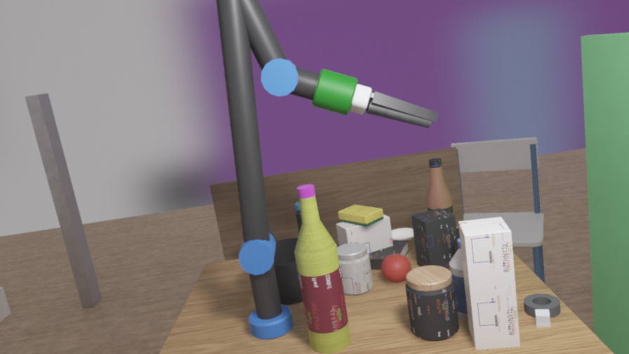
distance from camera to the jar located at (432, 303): 93 centimetres
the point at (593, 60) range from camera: 135 centimetres
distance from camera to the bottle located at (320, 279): 94 centimetres
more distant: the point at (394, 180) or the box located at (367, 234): the point at (394, 180)
